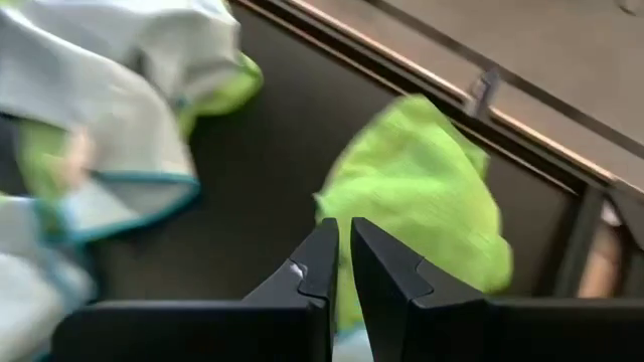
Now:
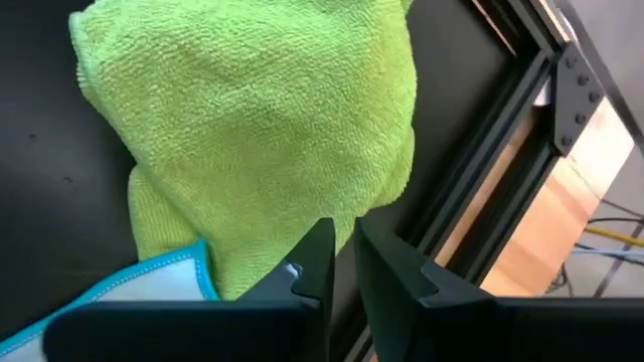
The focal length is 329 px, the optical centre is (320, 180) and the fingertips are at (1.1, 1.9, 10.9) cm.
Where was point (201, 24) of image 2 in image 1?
[380, 191]
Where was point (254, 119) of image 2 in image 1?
[412, 230]
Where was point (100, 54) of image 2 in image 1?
[334, 208]
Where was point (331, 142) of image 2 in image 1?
[453, 239]
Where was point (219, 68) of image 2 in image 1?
[391, 208]
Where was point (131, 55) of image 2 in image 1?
[349, 207]
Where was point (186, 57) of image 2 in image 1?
[375, 205]
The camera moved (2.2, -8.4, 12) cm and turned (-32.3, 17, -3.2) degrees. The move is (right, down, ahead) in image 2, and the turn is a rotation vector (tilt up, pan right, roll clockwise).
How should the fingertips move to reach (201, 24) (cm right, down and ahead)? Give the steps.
Same point in image 1: (380, 191)
Lens distortion: small
With the camera's turn undone = (380, 191) rotated by (32.3, -17, 3.2) degrees = (285, -12)
Disparity in x = 285 - 201 = 84 px
Pixels from centre = 285 - 320 = -35 px
Depth = (focal length * move right - pixels from centre * move ahead) / disparity = (329 * 2.2 - (-35) * 12) / 84 = (723.8 - (-420)) / 84 = 1143.8 / 84 = 13.6 cm
Right of the camera = (x - centre x) * depth / focal length = (201 - 320) * 13.6 / 329 = -4.9 cm
Down from the camera = (y - centre y) * depth / focal length = (24 - 180) * 13.6 / 329 = -6.4 cm
Offset = (right, down, depth) - fingertips = (-4.9, -6.4, 13.6) - (1.1, 1.9, 10.9) = (-6.0, -8.3, 2.7) cm
Is that point where the fingertips would close? no
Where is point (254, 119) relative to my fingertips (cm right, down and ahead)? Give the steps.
Same point in image 1: (412, 230)
Lens distortion: small
With the camera's turn undone = (412, 230) rotated by (32.3, -17, 3.2) degrees = (315, 39)
Disparity in y = 39 - 119 = -80 px
Pixels from centre = 39 - 180 = -141 px
Depth = (focal length * move down - pixels from centre * move ahead) / disparity = (329 * (-8.4) - (-141) * 12) / (-80) = (-2763.6 - (-1692)) / (-80) = -1071.6 / (-80) = 13.4 cm
Right of the camera = (x - centre x) * depth / focal length = (254 - 320) * 13.4 / 329 = -2.7 cm
Down from the camera = (y - centre y) * depth / focal length = (119 - 180) * 13.4 / 329 = -2.5 cm
Offset = (right, down, depth) - fingertips = (-2.7, -2.5, 13.4) - (1.1, 1.9, 10.9) = (-3.8, -4.4, 2.5) cm
Is that point where the fingertips would close? no
